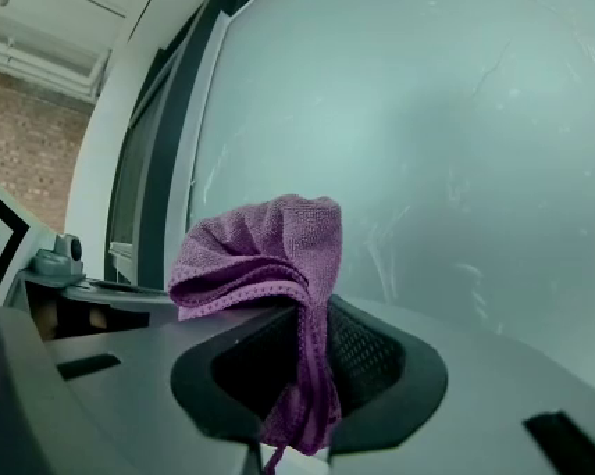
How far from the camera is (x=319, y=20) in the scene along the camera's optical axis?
0.283m

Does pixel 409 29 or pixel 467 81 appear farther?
pixel 409 29

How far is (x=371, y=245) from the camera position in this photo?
22.9 cm

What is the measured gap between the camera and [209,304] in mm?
101

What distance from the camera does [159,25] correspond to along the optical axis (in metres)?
0.862

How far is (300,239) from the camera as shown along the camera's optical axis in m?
0.104

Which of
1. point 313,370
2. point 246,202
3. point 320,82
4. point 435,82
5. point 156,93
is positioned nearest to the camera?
point 313,370

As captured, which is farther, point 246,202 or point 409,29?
point 246,202

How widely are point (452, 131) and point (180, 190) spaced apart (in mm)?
576

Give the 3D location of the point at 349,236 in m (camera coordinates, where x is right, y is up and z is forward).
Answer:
(0.062, 0.000, 0.246)

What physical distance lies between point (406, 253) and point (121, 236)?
122.2 centimetres

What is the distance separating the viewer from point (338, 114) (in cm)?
25.7

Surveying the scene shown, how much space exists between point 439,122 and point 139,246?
593mm

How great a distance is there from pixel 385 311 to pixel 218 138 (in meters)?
0.491

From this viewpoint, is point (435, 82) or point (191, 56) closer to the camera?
point (435, 82)

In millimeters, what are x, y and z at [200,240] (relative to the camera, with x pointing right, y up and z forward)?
(-53, -3, 113)

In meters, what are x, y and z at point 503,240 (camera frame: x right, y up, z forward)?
(0.189, -0.012, 0.145)

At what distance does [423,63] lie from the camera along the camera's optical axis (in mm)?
179

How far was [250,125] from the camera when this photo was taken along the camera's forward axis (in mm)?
380

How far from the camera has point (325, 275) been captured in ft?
0.348

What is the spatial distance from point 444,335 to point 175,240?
0.553 m

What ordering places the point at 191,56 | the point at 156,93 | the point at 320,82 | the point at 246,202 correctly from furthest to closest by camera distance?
the point at 156,93, the point at 191,56, the point at 246,202, the point at 320,82

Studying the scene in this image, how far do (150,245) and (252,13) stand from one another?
780mm
